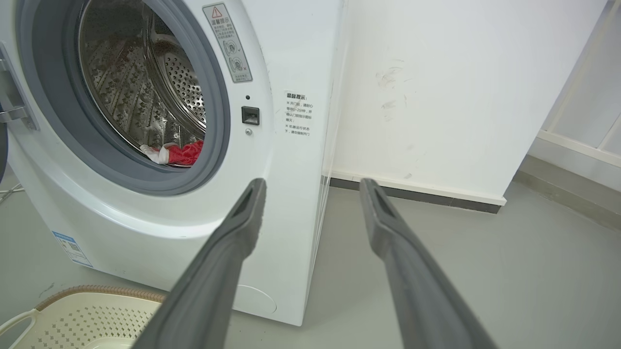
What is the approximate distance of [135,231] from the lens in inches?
17.66

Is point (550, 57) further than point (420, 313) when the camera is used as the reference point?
Yes

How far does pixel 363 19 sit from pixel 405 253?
0.804 metres

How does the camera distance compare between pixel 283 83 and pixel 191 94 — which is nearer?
pixel 283 83

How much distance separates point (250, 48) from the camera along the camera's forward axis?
0.261m

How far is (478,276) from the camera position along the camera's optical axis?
687 mm

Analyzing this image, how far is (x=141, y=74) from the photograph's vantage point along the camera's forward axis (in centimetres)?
66.1

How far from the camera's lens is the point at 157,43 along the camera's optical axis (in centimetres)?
68.2

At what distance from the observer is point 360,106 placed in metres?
0.845

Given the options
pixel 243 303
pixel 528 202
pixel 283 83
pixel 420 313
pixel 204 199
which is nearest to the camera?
pixel 420 313

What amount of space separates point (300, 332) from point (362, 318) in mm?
151

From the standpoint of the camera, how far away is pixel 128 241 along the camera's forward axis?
0.472m

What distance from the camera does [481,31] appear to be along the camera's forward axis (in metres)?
0.658

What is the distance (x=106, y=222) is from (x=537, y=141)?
5.832ft

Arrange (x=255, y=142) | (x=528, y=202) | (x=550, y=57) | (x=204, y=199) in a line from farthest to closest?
(x=528, y=202), (x=550, y=57), (x=204, y=199), (x=255, y=142)

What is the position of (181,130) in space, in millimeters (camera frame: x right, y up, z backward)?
(-392, 128, -728)

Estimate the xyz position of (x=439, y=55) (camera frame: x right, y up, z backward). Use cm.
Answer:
(39.4, 35.4, -71.3)

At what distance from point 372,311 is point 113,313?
0.560 m

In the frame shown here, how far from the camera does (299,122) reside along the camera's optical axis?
0.276 metres

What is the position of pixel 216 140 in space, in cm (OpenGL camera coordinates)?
(-12.9, 4.4, -33.0)

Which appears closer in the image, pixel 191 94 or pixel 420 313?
pixel 420 313

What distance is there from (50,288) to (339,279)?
0.736m

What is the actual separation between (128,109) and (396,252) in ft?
2.528
